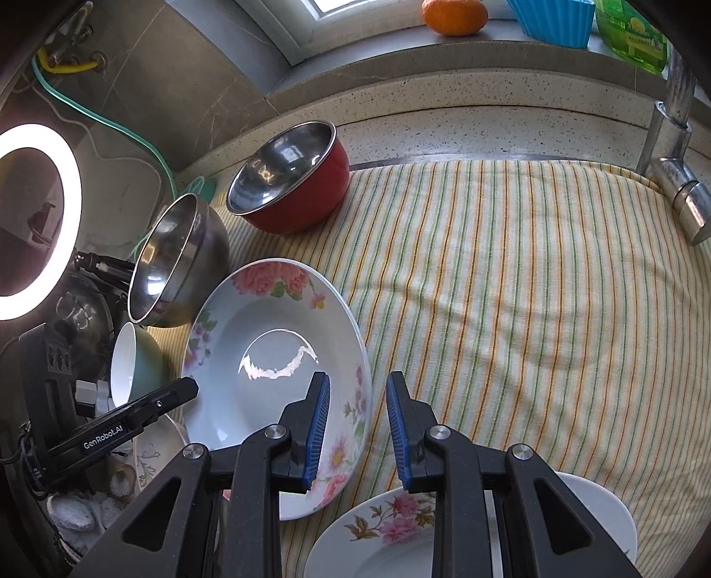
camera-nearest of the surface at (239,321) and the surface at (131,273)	surface at (239,321)
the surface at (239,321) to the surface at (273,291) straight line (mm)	45
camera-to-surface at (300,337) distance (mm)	187
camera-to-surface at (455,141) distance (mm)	232
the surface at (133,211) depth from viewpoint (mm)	417
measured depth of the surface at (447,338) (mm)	147
